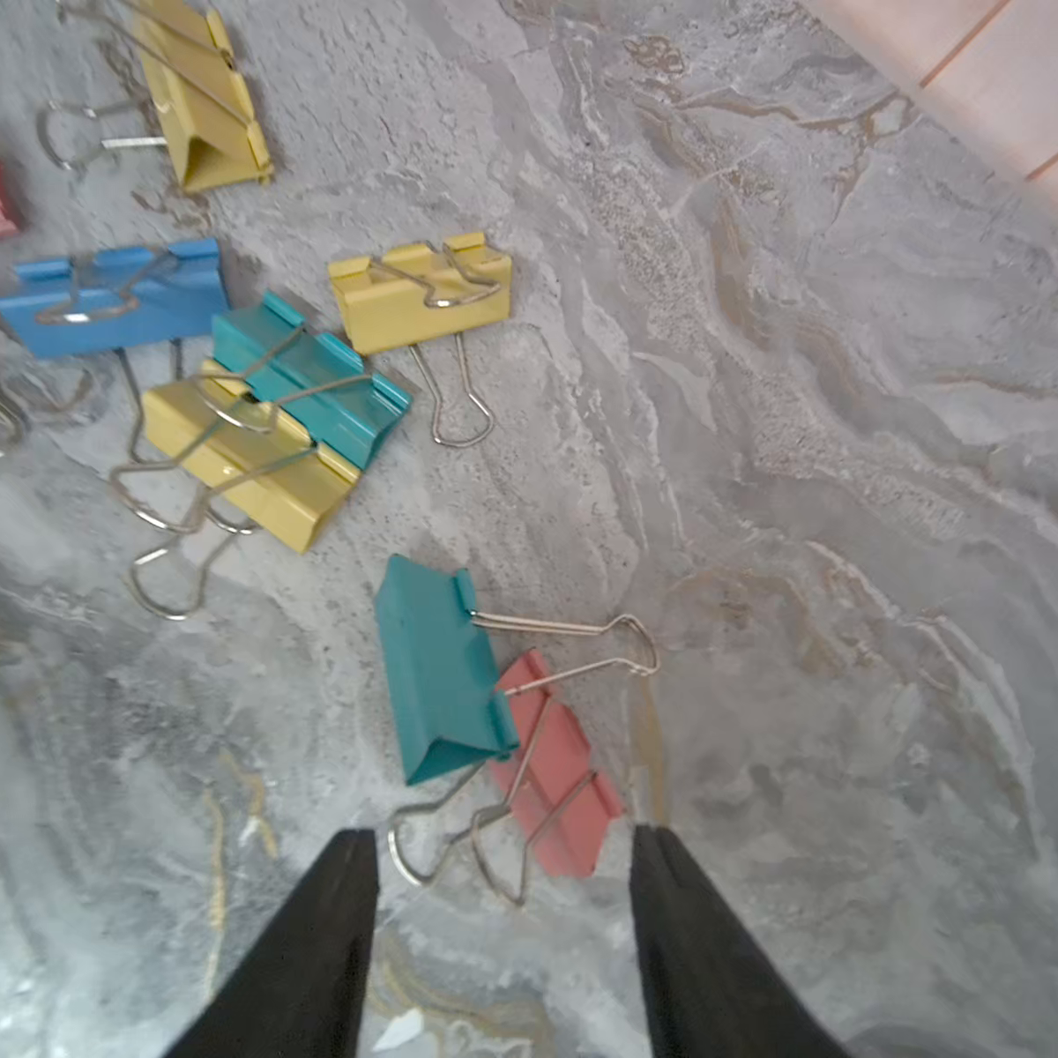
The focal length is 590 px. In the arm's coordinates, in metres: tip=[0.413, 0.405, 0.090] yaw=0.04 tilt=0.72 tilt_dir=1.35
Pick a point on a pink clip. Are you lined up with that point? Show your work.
Pink clip: at (555, 769)
Spot straight below the gripper: (452, 778)
Error right in the picture ≈ 0.028 m
Error up in the picture ≈ 0.002 m
Picture right, in the arm's axes = (cos(yaw), sin(yaw)) = (cos(0.04), sin(0.04)) = (0.999, 0.040)
Picture up, in the arm's axes = (-sin(yaw), cos(yaw)) = (-0.040, 0.999)
Move = error right × picture right + error up × picture up = 0.028 × (0.999, 0.040) + 0.002 × (-0.040, 0.999) = (0.028, 0.003) m
Goal = tip + move = (0.413, 0.405) + (0.028, 0.003) = (0.441, 0.408) m
Length of the move = √(0.028² + 0.003²) = 0.028 m
Lined up (within 0.02 m)? 0.028 ≥ 0.02, so no
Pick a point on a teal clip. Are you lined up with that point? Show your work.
Teal clip: at (437, 669)
Spot straight below the gripper: (452, 778)
Error right in the picture ≈ -0.009 m
Error up in the picture ≈ 0.027 m
Picture right, in the arm's axes = (cos(yaw), sin(yaw)) = (cos(0.04), sin(0.04)) = (0.999, 0.040)
Picture up, in the arm's axes = (-sin(yaw), cos(yaw)) = (-0.040, 0.999)
Move = error right × picture right + error up × picture up = -0.009 × (0.999, 0.040) + 0.027 × (-0.040, 0.999) = (-0.010, 0.027) m
Goal = tip + move = (0.413, 0.405) + (-0.010, 0.027) = (0.403, 0.432) m
Length of the move = √((-0.010)² + 0.027²) = 0.029 m
Lined up (within 0.02 m)? 0.029 ≥ 0.02, so no
